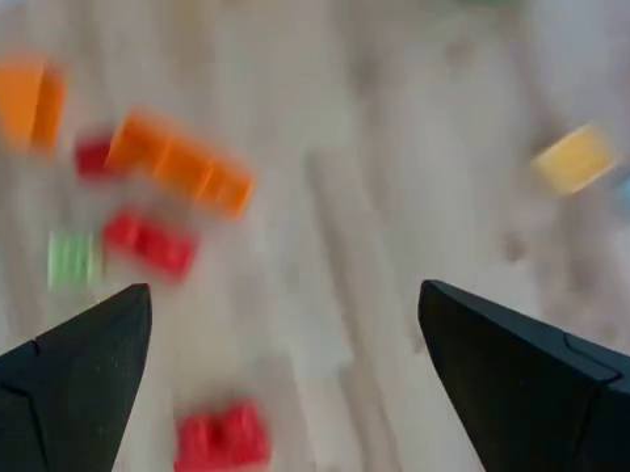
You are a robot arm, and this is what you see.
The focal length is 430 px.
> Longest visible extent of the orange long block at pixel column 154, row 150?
In the real world, the longest dimension of the orange long block at pixel column 154, row 150 is about 9 centimeters.
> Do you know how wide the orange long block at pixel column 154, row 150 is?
A grasp on the orange long block at pixel column 154, row 150 requires a jaw opening of about 4 centimeters.
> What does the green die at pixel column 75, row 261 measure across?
Width-wise, the green die at pixel column 75, row 261 comes in at 4 centimeters.
